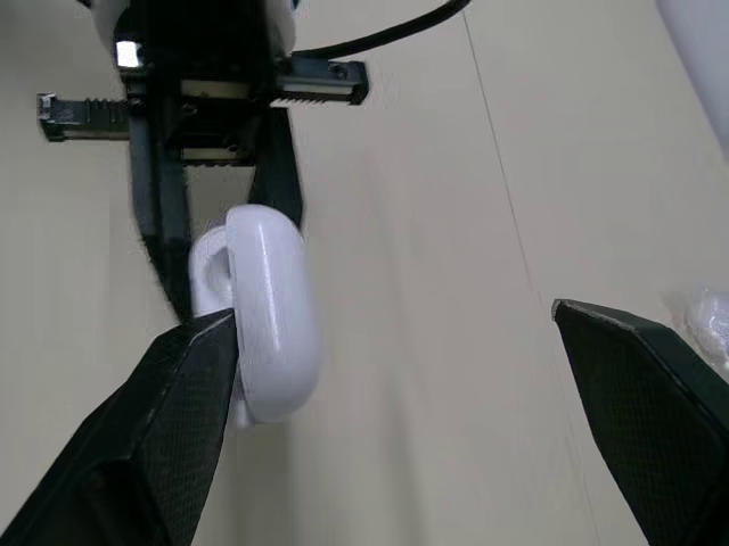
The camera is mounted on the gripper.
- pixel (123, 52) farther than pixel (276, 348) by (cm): 3.1
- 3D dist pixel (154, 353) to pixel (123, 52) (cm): 9.8
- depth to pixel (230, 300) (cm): 10.4
